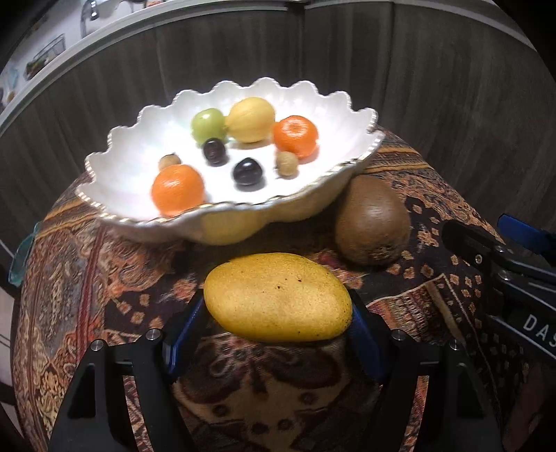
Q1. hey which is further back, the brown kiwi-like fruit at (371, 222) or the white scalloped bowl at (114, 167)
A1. I'd go with the white scalloped bowl.

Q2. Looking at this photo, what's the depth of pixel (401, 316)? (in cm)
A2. 11.5 centimetres, roughly.

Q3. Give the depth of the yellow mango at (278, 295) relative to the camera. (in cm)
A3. It's 9.4 centimetres away.

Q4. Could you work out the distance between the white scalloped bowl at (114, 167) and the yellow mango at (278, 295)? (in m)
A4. Close to 0.208 metres.

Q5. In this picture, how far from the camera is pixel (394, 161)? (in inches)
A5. The camera is 9.0 inches from pixel (394, 161).

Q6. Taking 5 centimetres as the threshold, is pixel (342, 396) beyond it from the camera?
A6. Yep.

